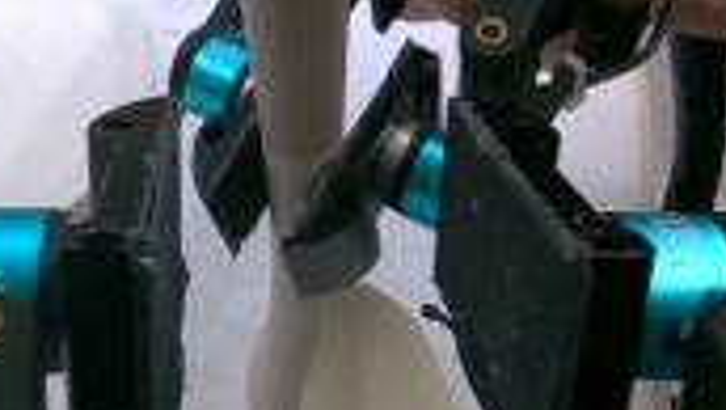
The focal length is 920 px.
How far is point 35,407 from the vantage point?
0.059 m

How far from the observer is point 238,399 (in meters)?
0.280

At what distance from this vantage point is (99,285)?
0.073 metres

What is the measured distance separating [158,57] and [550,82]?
24.2 cm

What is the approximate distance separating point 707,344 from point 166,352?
45 mm

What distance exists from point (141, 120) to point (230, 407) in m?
0.196

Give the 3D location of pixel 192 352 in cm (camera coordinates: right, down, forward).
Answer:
(-5.4, 4.6, 28.5)

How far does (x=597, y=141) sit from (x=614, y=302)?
35.4 centimetres

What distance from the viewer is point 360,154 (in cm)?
14.2

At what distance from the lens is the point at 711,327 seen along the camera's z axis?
7.7 centimetres

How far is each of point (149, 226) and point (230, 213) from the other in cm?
7.9

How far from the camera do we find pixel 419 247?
1.134 ft

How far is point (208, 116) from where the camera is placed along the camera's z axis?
0.158m

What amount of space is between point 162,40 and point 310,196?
0.257 m

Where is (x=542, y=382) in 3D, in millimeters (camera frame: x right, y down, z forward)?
(15, 15, 84)

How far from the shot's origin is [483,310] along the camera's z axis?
0.098 metres

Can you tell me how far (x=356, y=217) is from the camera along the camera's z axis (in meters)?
0.142

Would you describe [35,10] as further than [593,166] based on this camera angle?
No

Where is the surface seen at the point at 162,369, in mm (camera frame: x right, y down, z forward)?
(-18, 15, 81)
